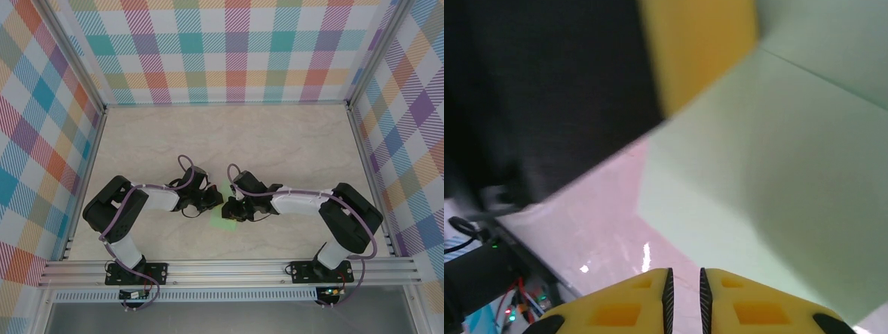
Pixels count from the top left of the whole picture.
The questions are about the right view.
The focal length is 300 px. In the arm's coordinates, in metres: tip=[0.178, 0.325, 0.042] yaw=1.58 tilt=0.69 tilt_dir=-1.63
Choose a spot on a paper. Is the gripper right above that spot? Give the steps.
Paper: at (806, 178)
Spot straight below the gripper: (738, 235)
Error right in the image ~ 0.022 m
Error up in the image ~ 0.031 m
Image right, in the arm's axes = (cos(yaw), sin(yaw)) = (cos(1.58), sin(1.58)) = (-0.009, 1.000)
Image up, in the arm's axes = (-sin(yaw), cos(yaw)) = (-1.000, -0.009)
Move = error right * image right + error up * image up = 0.022 * (-0.009, 1.000) + 0.031 * (-1.000, -0.009) = (-0.031, 0.022) m
New position = tip + move = (0.178, 0.325) + (-0.031, 0.022) = (0.147, 0.347) m
Distance to move = sqrt((-0.031)**2 + 0.022**2) = 0.038 m
Lined up (within 0.02 m)? 0.038 >= 0.02, so no
